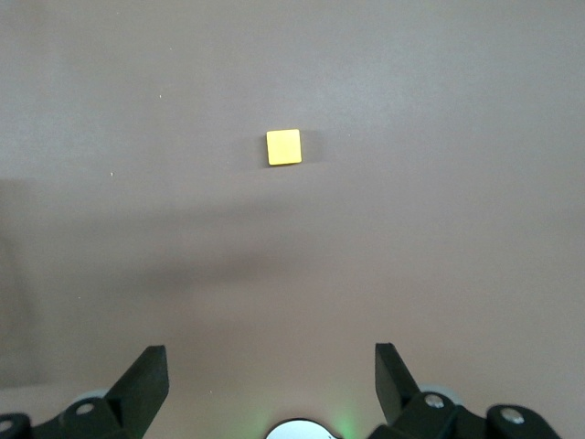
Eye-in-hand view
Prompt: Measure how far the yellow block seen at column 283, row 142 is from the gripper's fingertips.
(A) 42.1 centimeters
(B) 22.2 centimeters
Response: (A)

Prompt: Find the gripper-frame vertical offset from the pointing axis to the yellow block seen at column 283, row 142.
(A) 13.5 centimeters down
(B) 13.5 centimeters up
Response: (B)

